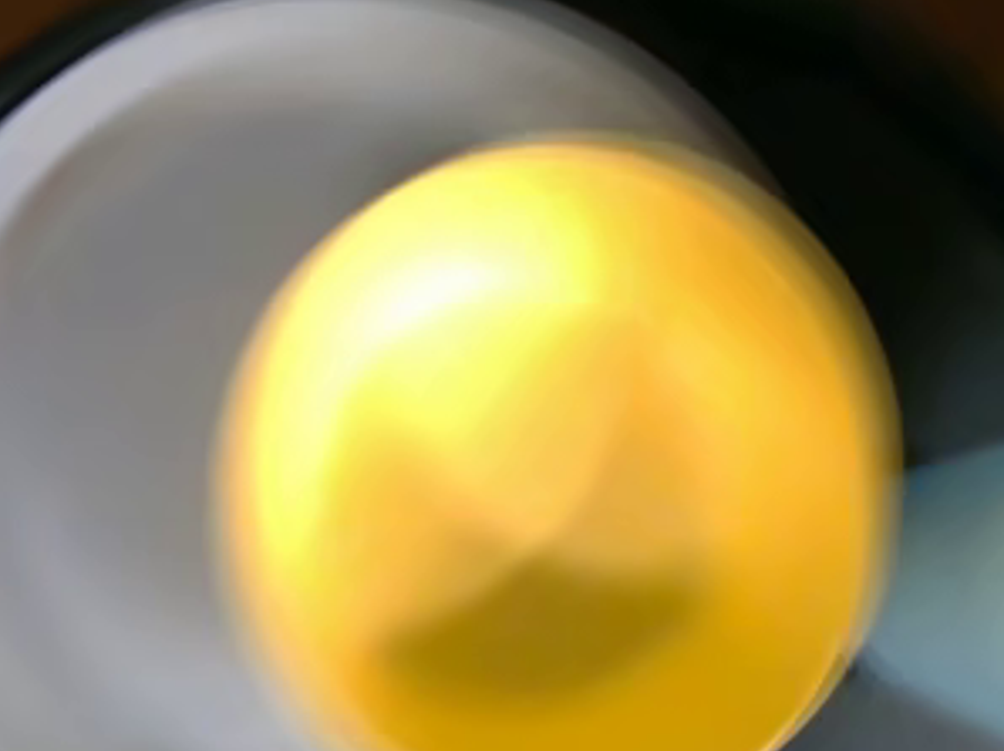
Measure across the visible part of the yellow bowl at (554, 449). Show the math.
Physical span ≈ 12.0 cm
Opposite edges: (321, 244), (800, 722)
Span in the image = √((800 - 321)² + (722 - 244)²) = 677 px
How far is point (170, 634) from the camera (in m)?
0.214
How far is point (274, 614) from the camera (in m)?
0.174
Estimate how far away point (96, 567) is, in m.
0.209
